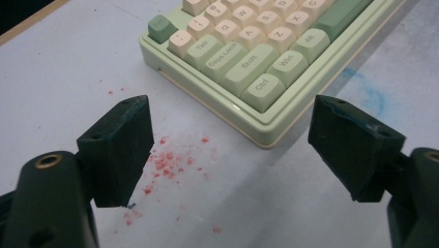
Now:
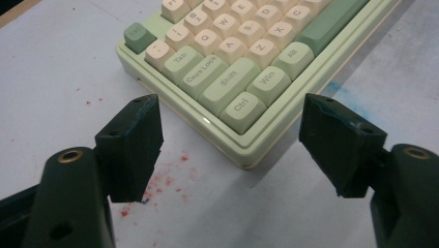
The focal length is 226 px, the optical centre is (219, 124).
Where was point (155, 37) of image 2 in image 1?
[177, 29]
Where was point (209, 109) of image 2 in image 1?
[231, 90]
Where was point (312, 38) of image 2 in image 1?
[328, 25]
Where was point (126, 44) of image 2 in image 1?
[149, 36]
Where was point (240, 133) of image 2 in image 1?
[261, 112]
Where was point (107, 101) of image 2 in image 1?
[128, 91]
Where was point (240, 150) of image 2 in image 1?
[262, 126]
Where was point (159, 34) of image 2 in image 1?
[181, 26]
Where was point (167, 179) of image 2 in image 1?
[188, 159]
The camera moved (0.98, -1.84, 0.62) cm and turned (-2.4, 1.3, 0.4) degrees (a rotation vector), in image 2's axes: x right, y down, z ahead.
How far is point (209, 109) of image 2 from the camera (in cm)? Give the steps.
Same point in image 1: (231, 90)
Lens distortion: small
Without the rotation = (231, 90) rotated by (2.4, -1.3, -0.4) degrees = (226, 80)
Parallax in y = 80 - 109 = -29 px
Pixels from centre = 80 - 124 = -44 px
Depth = (focal length * move down - pixels from centre * move ahead) / parallax = (226 * (-1.84) - (-44) * 0.62) / (-29) = (-415.84 - (-27.28)) / (-29) = -388.56 / (-29) = 13.4 cm
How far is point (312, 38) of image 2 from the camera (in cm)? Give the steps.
Same point in image 1: (328, 25)
Lens distortion: small
Without the rotation = (328, 25) rotated by (2.4, -1.3, -0.4) degrees = (323, 14)
Parallax in y = 14 - 38 = -24 px
Pixels from centre = 14 - 124 = -110 px
Depth = (focal length * move down - pixels from centre * move ahead) / parallax = (226 * (-1.84) - (-110) * 0.62) / (-24) = (-415.84 - (-68.2)) / (-24) = -347.64 / (-24) = 14.5 cm
